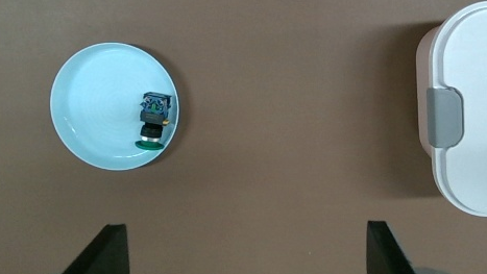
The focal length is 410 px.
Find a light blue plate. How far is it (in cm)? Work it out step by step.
Location: (99, 88)
Edge pixels: (50, 106), (178, 106)
Apparent span = 178 - 50 = 128 px
True span ≈ 18.4 cm
Distance from the camera = focal length · true span / apparent span = 410 · 18.4 / 128 = 58.9 cm
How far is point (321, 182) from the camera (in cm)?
59.7
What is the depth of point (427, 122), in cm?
44.1
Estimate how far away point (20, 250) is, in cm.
61.6
